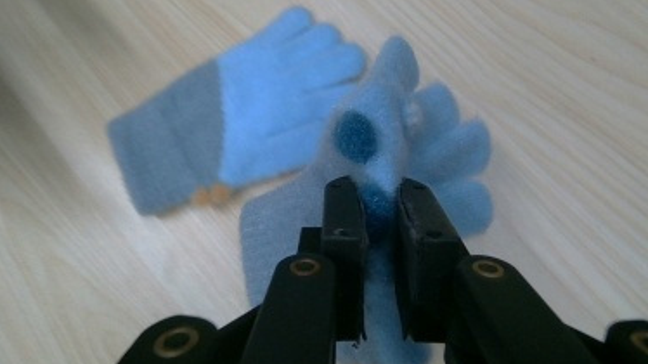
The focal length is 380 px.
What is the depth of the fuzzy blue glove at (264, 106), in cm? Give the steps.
Actual size ≈ 13.7 cm
Edge pixels: (129, 192), (359, 47)
Size in the image = sqrt((359 - 129)^2 + (192 - 47)^2) = 272 px
Depth = focal length * actual size / size in the image = 380 * 13.7 / 272 = 19.1 cm
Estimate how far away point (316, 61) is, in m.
0.20
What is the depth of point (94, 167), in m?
0.20
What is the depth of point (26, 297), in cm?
19.0
